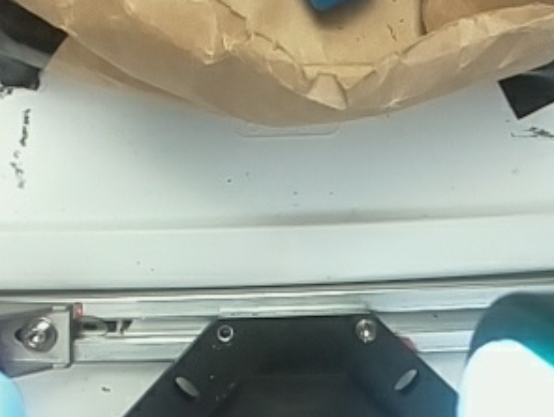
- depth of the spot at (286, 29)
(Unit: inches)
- roughly 10.9 in
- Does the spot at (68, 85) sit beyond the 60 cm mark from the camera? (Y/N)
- N
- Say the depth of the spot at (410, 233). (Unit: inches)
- roughly 11.2 in
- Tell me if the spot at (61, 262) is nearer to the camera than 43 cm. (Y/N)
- Y
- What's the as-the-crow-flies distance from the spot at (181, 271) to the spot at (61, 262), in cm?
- roughly 5.4 cm
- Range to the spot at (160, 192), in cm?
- roughly 27.5 cm
